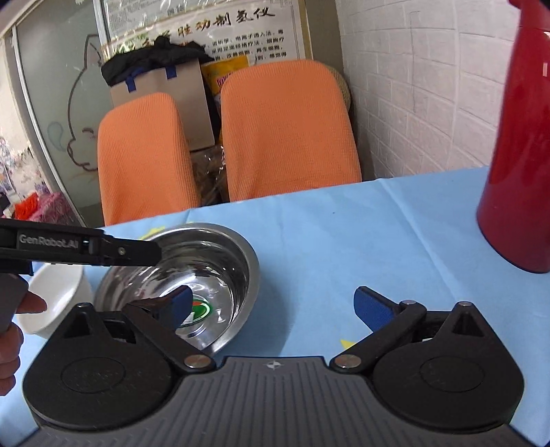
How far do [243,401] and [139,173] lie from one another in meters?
0.827

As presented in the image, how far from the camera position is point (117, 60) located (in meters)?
0.781

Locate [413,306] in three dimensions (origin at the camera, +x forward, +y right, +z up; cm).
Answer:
(8.3, 5.2, -3.1)

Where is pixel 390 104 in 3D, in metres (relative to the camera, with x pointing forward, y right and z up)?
(0.650, 0.343, 0.359)

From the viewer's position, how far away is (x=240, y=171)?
0.734 metres

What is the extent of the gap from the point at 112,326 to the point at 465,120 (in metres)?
0.544

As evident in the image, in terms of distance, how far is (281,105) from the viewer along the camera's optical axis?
678 millimetres

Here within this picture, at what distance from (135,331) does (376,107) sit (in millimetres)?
899

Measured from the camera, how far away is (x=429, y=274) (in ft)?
0.639

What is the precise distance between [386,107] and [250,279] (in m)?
0.743

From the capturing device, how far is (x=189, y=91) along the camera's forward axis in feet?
2.873

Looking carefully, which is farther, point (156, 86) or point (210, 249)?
point (156, 86)

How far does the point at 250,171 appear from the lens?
738 millimetres

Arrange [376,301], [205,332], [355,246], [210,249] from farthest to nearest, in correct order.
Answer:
1. [355,246]
2. [210,249]
3. [205,332]
4. [376,301]

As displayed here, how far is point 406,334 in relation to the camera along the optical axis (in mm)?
69

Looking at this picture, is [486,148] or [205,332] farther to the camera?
[486,148]

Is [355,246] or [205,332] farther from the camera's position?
[355,246]

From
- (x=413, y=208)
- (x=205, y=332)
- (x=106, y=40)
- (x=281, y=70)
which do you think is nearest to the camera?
(x=205, y=332)

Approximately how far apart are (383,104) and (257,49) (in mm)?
624

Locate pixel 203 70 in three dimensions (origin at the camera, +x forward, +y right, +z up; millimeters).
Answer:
(914, -304, 650)

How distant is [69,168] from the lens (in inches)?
48.78

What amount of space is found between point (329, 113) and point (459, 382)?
743mm

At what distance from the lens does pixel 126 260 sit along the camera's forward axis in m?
0.142
